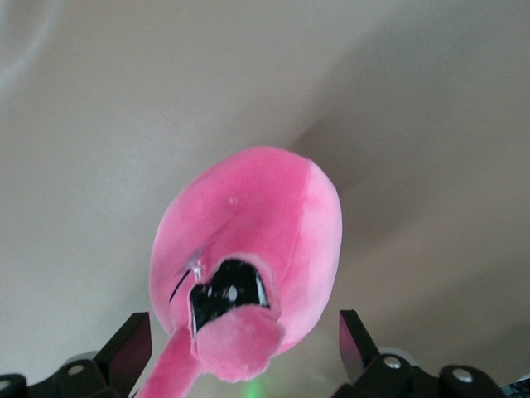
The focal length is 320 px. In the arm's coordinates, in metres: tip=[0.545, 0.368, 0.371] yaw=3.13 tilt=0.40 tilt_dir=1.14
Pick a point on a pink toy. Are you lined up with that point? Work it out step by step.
Pink toy: pixel (245, 257)
Spot straight below the gripper: (270, 230)
Offset right in the picture ≈ -0.013 m
Offset up in the picture ≈ -0.004 m
Picture right, in the arm's axes = (cos(yaw), sin(yaw)) = (cos(3.13), sin(3.13)) = (-1.000, 0.012)
Picture up, in the arm's axes = (-sin(yaw), cos(yaw)) = (-0.012, -1.000)
Move = offset right × picture right + offset up × picture up = -0.013 × (-1.000, 0.012) + (-0.004) × (-0.012, -1.000) = (0.013, 0.004) m
Goal = tip + move = (0.545, 0.368) + (0.013, 0.004) = (0.558, 0.372) m
Length of the move = √(0.013² + 0.004²) = 0.014 m
Lined up (within 0.02 m)? 0.014 < 0.02, so yes
